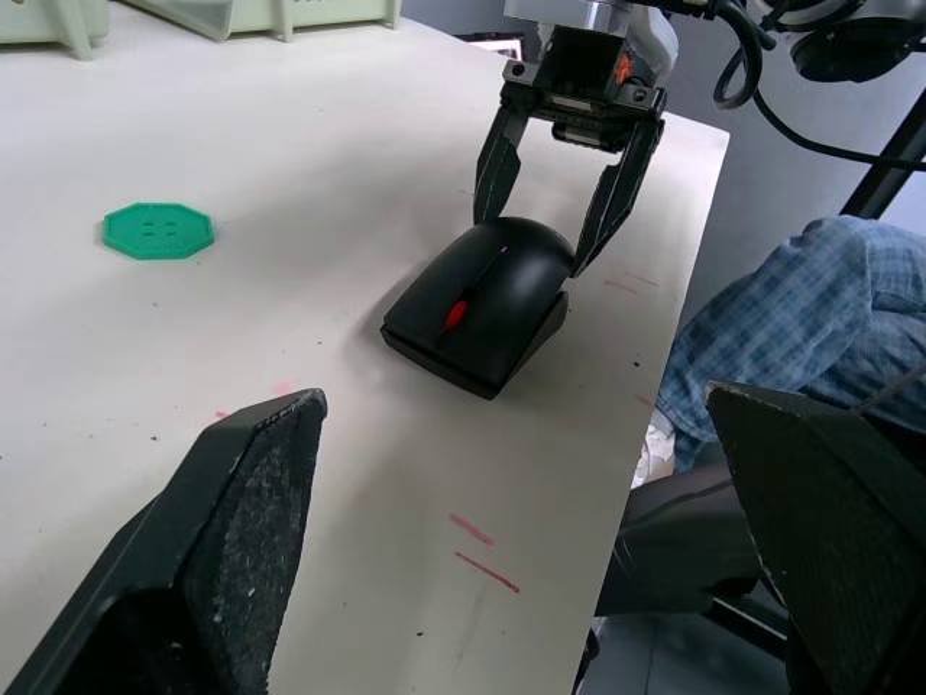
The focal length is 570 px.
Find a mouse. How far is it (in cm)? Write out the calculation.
Location: (489, 300)
Opposite edges: (438, 256), (536, 348)
Size in pixels = sqrt((536 - 438)**2 + (348 - 256)**2) = 134 px
Actual size ~ 6.0 cm
Depth = focal length * actual size / size in pixels = 570 * 6.0 / 134 = 25.5 cm
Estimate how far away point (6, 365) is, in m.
0.190
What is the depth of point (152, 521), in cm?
6.1
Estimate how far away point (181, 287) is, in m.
0.242
